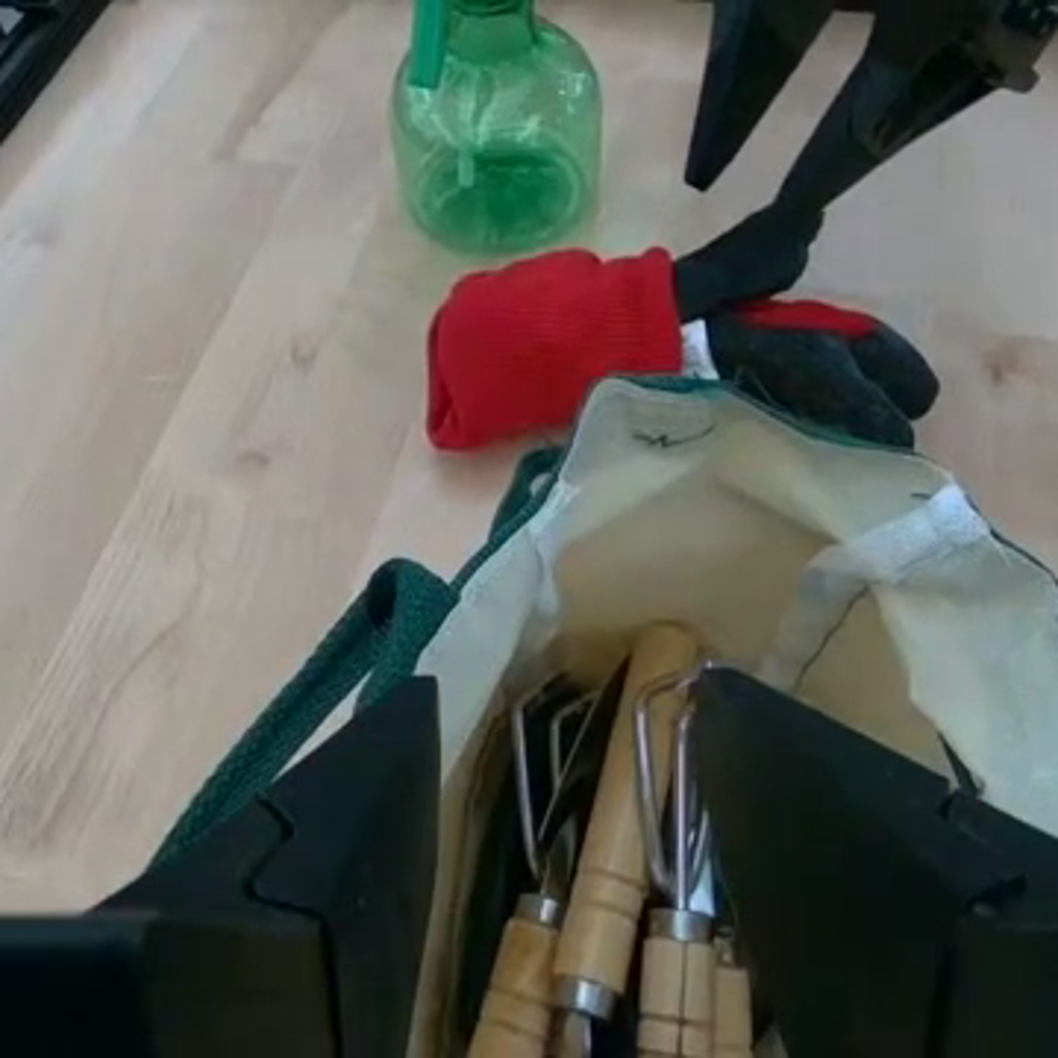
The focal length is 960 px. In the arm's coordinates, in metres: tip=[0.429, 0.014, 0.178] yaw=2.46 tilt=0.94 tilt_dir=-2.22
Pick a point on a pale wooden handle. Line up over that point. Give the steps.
Pale wooden handle: at (677, 959)
Where the gripper would land: (548, 932)
Gap right in the image: about 0.028 m
Gap up in the image: about -0.006 m
Image right, in the arm's axes = (cos(yaw), sin(yaw)) = (cos(2.46), sin(2.46)) = (-0.777, 0.630)
Image up, in the arm's axes = (-sin(yaw), cos(yaw)) = (-0.630, -0.777)
Move = gap right * image right + gap up * image up = 0.028 * (-0.777, 0.630) + (-0.006) * (-0.630, -0.777) = (-0.018, 0.022) m
Target = tip + move = (0.429, 0.014) + (-0.018, 0.022) = (0.411, 0.036) m
Length of the move = sqrt((-0.018)^2 + 0.022^2) = 0.028 m
Lined up already (within 0.02 m)? 0.028 >= 0.02, so no
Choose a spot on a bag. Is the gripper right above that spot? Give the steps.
Bag: at (721, 518)
Where the gripper would land: (548, 932)
Gap right in the image: about 0.038 m
Gap up in the image: about 0.069 m
Image right, in the arm's axes = (cos(yaw), sin(yaw)) = (cos(2.46), sin(2.46)) = (-0.777, 0.630)
Image up, in the arm's axes = (-sin(yaw), cos(yaw)) = (-0.630, -0.777)
Move = gap right * image right + gap up * image up = 0.038 * (-0.777, 0.630) + 0.069 * (-0.630, -0.777) = (-0.073, -0.030) m
Target = tip + move = (0.429, 0.014) + (-0.073, -0.030) = (0.356, -0.016) m
Length of the move = sqrt((-0.073)^2 + (-0.030)^2) = 0.079 m
Lined up (within 0.02 m)? 0.079 >= 0.02, so no
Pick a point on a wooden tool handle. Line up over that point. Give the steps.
Wooden tool handle: at (612, 868)
Where the gripper would land: (548, 932)
Gap right in the image: about 0.015 m
Gap up in the image: about 0.011 m
Image right, in the arm's axes = (cos(yaw), sin(yaw)) = (cos(2.46), sin(2.46)) = (-0.777, 0.630)
Image up, in the arm's axes = (-sin(yaw), cos(yaw)) = (-0.630, -0.777)
Move = gap right * image right + gap up * image up = 0.015 * (-0.777, 0.630) + 0.011 * (-0.630, -0.777) = (-0.019, 0.001) m
Target = tip + move = (0.429, 0.014) + (-0.019, 0.001) = (0.410, 0.015) m
Length of the move = sqrt((-0.019)^2 + 0.001^2) = 0.019 m
Lined up already (within 0.02 m)? 0.019 < 0.02, so yes
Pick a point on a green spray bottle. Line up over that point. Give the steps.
Green spray bottle: at (495, 86)
Where the gripper would land: (548, 932)
Gap right in the image: about -0.006 m
Gap up in the image: about 0.300 m
Image right, in the arm's axes = (cos(yaw), sin(yaw)) = (cos(2.46), sin(2.46)) = (-0.777, 0.630)
Image up, in the arm's axes = (-sin(yaw), cos(yaw)) = (-0.630, -0.777)
Move = gap right * image right + gap up * image up = -0.006 * (-0.777, 0.630) + 0.300 * (-0.630, -0.777) = (-0.184, -0.237) m
Target = tip + move = (0.429, 0.014) + (-0.184, -0.237) = (0.245, -0.223) m
Length of the move = sqrt((-0.184)^2 + (-0.237)^2) = 0.300 m
Lined up already (within 0.02 m)? 0.300 >= 0.02, so no
